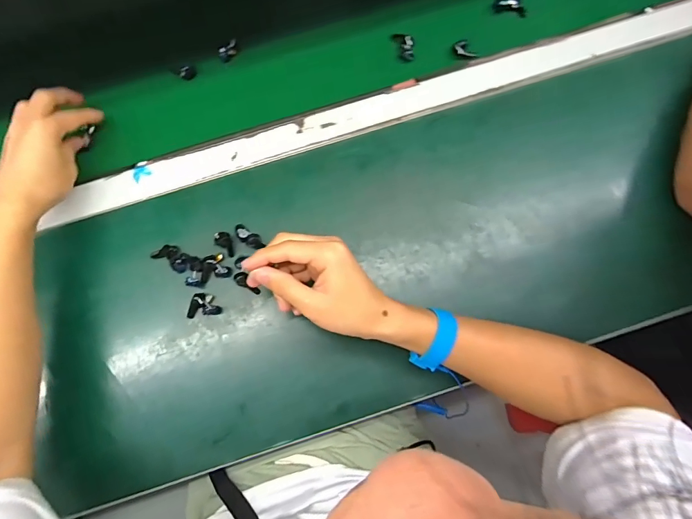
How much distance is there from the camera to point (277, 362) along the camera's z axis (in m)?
0.412

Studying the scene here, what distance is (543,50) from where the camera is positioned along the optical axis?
19.74 inches

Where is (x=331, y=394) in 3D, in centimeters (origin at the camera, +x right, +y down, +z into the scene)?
(-1.7, 13.9, 40.9)

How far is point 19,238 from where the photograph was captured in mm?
333

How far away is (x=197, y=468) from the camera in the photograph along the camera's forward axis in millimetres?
384

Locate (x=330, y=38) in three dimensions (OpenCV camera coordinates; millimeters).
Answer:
(-32, -409, 737)

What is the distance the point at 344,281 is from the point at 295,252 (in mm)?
48

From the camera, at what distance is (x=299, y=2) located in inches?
28.10

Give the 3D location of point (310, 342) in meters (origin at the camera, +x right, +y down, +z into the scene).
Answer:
(-0.039, 0.088, 0.416)

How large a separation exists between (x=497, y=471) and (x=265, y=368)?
0.934 meters

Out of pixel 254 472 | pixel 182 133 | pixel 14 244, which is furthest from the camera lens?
pixel 182 133

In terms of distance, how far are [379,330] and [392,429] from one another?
296mm

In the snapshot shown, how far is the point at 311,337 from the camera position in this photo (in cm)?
41.7

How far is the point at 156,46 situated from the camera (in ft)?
2.333

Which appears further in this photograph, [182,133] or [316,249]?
[182,133]

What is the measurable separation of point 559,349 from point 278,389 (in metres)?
0.267

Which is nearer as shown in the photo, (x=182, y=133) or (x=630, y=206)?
(x=630, y=206)

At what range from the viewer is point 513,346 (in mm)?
372

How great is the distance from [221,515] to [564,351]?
45.6 centimetres

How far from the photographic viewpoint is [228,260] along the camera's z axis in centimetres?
42.2

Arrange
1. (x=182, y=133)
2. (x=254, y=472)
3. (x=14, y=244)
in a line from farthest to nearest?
(x=182, y=133), (x=254, y=472), (x=14, y=244)

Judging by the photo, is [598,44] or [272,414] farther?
[598,44]

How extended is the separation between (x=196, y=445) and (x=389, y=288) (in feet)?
0.841
